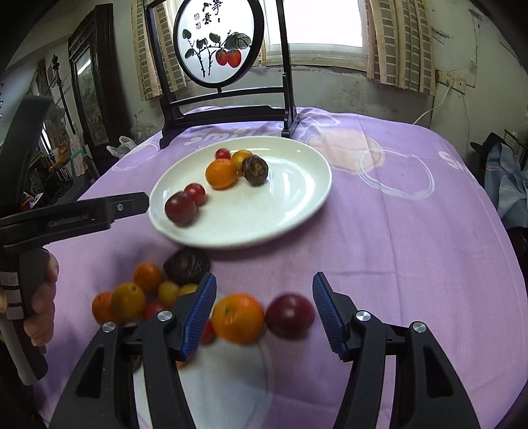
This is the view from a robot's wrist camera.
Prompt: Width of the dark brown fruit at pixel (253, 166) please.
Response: From the image, the width of the dark brown fruit at pixel (253, 166) is estimated at 36 mm.

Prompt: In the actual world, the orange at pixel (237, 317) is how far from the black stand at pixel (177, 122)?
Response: Measured in 3D, the distance from the orange at pixel (237, 317) to the black stand at pixel (177, 122) is 562 mm.

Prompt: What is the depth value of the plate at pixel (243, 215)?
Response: In camera coordinates, the plate at pixel (243, 215) has a depth of 248 mm.

